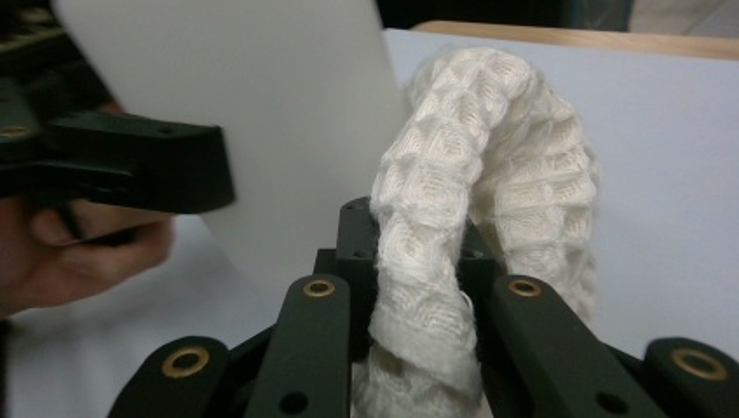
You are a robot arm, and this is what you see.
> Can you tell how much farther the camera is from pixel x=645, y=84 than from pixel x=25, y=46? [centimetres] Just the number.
16.9
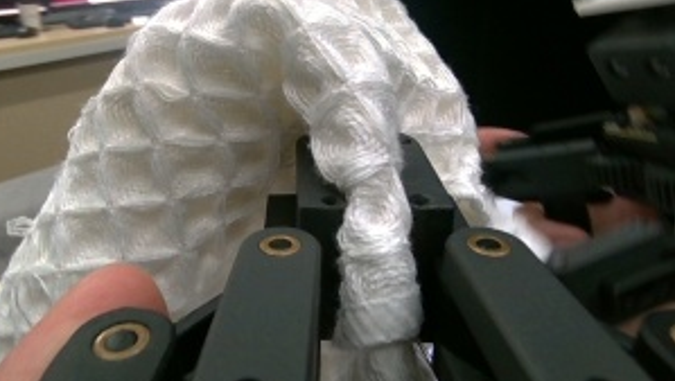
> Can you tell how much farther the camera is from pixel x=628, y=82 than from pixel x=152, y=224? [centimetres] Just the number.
6.4
